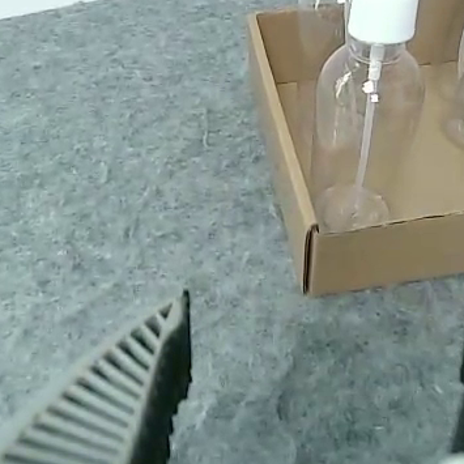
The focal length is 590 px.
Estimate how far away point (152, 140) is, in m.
0.315
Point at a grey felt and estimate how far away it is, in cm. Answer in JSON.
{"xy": [51, 169], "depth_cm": 30.8}
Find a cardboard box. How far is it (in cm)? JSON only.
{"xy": [446, 230], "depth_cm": 23.0}
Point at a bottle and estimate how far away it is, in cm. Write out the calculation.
Position in the image: (370, 86)
Edge pixels: (325, 65), (420, 72)
Apparent span = √((420 - 325)² + (72 - 65)²) = 95 px
True span ≈ 3.7 cm
Distance = focal length · true span / apparent span = 590 · 3.7 / 95 = 23.0 cm
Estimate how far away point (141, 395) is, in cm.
9.5
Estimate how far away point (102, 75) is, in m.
0.355
